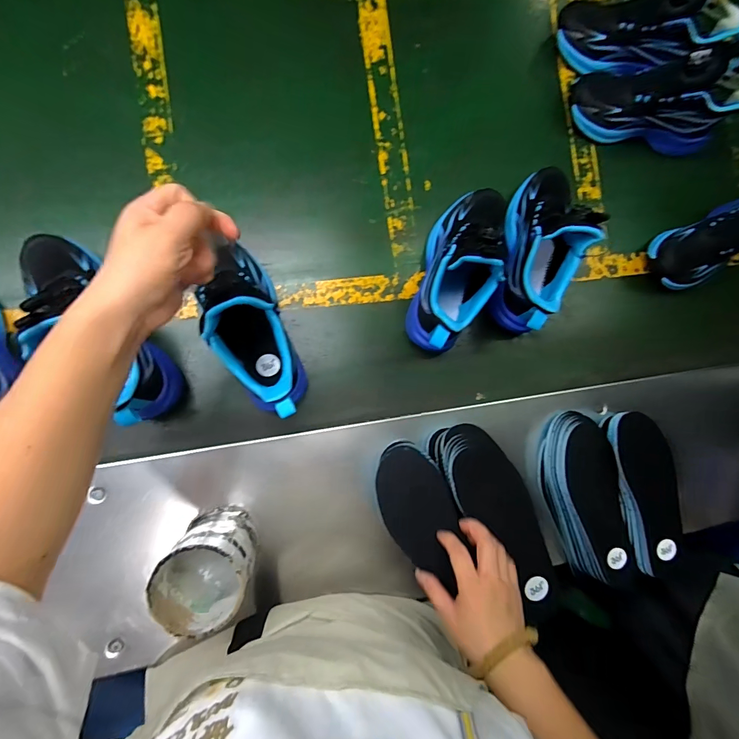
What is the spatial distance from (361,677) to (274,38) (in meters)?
0.716

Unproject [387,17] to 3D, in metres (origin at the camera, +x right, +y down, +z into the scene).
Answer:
(0.027, -0.488, 0.567)

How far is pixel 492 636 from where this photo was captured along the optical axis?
319 mm

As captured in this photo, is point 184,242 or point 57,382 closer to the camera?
point 57,382

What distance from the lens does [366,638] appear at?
0.263m

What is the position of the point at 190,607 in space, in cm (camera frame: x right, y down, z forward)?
(-18.0, 24.1, 39.0)

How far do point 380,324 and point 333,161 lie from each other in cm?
22.9

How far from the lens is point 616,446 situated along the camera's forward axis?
482 millimetres

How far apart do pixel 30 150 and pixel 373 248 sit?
0.417 m

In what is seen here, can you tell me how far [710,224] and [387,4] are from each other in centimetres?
54.4

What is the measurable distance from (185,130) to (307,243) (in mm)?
201

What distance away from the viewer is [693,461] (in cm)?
120.0

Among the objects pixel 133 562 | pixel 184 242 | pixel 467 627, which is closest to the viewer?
pixel 184 242

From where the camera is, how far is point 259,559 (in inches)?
21.39

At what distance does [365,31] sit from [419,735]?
75.3 cm

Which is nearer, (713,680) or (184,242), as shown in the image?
(184,242)

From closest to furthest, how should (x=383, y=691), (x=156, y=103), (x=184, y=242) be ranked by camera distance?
1. (x=383, y=691)
2. (x=184, y=242)
3. (x=156, y=103)

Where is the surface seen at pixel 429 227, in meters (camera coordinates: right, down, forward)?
(0.085, -0.197, 0.554)

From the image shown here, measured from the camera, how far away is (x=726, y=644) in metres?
0.509

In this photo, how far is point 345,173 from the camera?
0.547 m

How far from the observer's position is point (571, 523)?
500 millimetres

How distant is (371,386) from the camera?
21.38 inches

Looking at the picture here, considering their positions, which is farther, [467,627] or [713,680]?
[713,680]
